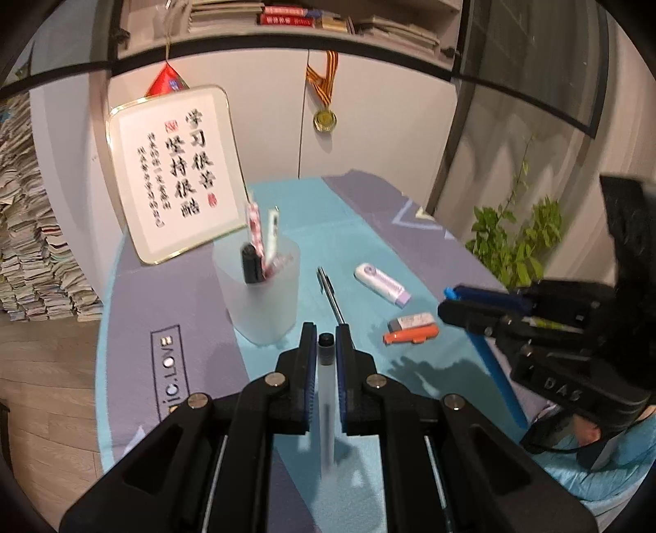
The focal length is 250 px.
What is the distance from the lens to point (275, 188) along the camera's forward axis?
49.2 cm

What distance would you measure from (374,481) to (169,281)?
1.076 ft

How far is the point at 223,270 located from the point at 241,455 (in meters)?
0.159

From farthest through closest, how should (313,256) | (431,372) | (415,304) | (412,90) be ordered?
(412,90), (313,256), (415,304), (431,372)

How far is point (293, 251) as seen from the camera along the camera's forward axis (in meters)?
0.218

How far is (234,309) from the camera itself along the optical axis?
0.709 feet

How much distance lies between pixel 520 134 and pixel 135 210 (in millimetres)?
973

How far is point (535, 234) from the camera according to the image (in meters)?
0.535

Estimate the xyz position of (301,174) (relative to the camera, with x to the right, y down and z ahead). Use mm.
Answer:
(-80, -275, 701)

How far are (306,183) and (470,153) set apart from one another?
2.238 ft

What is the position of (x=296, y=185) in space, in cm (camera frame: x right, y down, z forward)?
(-7.0, -17.3, 50.8)

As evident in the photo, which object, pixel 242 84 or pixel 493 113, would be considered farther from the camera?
pixel 493 113

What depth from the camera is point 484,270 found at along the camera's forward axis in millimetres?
376

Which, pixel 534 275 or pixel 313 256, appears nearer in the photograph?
pixel 313 256

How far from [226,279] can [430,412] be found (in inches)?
6.72

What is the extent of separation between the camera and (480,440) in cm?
5.0

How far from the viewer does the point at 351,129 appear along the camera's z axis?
64.7 centimetres

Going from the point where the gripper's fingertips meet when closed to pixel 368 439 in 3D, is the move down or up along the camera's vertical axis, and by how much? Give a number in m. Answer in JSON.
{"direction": "down", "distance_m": 0.118}

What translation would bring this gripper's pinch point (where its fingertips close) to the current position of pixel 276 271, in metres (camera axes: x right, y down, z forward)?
(-0.040, -0.032, 0.059)

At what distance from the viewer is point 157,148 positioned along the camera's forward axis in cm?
26.1

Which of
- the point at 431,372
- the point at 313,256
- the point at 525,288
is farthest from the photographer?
the point at 313,256

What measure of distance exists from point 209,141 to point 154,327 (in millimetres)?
269

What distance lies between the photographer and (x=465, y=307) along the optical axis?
0.136m

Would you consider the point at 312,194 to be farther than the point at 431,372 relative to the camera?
Yes

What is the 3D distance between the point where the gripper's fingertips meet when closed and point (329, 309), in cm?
16.0

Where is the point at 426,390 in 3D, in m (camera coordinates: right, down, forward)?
(0.100, 0.126, 0.222)

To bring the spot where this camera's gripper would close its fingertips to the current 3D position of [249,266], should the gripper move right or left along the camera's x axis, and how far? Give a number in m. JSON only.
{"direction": "left", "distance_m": 0.051}
